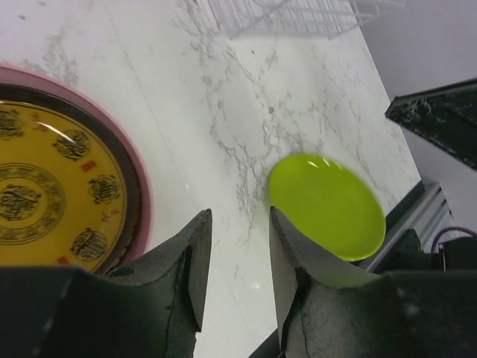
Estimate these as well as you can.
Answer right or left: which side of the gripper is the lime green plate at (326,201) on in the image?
right
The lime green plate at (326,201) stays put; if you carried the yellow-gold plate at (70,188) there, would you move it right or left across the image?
right
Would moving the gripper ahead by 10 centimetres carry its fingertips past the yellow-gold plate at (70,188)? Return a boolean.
true
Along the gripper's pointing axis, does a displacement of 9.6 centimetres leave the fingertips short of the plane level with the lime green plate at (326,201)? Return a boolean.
true
